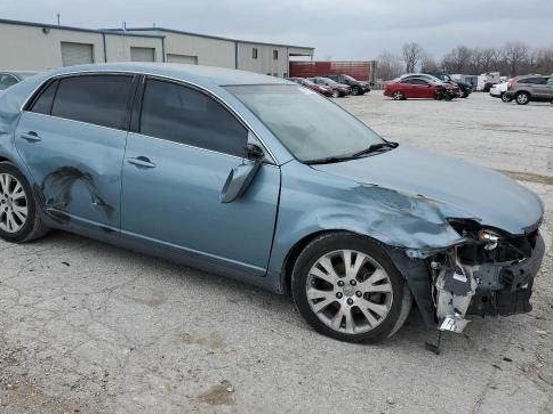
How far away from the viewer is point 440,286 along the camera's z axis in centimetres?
318

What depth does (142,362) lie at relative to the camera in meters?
3.12

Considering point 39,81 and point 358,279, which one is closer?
point 358,279

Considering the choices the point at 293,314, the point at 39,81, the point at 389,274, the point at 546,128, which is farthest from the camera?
the point at 546,128

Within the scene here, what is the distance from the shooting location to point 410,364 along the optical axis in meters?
3.29

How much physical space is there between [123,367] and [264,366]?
0.77 metres

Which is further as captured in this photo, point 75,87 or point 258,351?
point 75,87

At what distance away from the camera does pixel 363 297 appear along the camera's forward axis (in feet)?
11.0

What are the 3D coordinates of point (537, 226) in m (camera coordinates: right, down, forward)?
(1.60, 0.12, 3.59)

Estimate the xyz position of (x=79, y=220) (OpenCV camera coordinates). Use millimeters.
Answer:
(-1540, 107, 4345)

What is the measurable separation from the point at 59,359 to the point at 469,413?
84.5 inches

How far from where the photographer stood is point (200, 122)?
3878mm

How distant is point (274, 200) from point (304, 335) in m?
0.86

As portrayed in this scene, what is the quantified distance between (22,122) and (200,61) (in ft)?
165

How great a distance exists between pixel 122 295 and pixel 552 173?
8192 millimetres

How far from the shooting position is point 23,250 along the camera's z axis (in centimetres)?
467

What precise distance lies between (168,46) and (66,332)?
157 ft

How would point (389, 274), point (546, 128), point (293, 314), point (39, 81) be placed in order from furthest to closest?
point (546, 128) → point (39, 81) → point (293, 314) → point (389, 274)

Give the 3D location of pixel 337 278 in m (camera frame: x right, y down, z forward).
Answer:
(0.36, 0.42, 3.38)

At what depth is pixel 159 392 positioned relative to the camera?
9.37 ft

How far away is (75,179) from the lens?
426cm

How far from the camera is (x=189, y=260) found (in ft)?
12.9

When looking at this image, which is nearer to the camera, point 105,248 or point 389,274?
point 389,274
